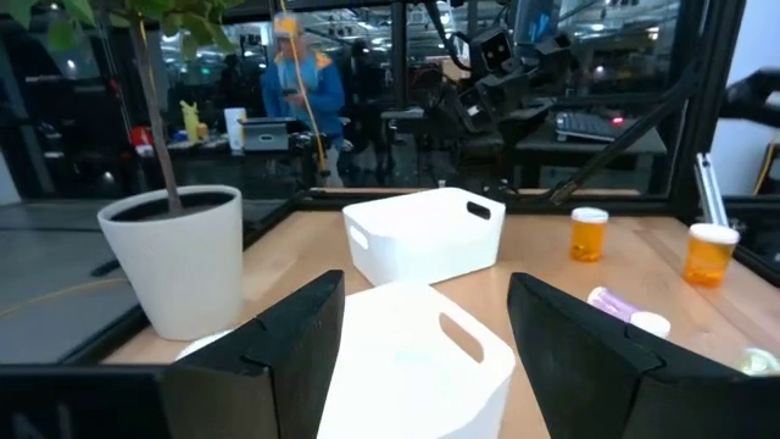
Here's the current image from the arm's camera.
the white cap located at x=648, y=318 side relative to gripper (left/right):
right
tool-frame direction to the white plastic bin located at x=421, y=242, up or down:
down
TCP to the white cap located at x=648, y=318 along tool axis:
17.2 cm
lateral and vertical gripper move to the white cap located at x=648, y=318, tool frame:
19.3 cm to the right, 12.3 cm down
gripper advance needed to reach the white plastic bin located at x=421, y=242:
32.9 cm
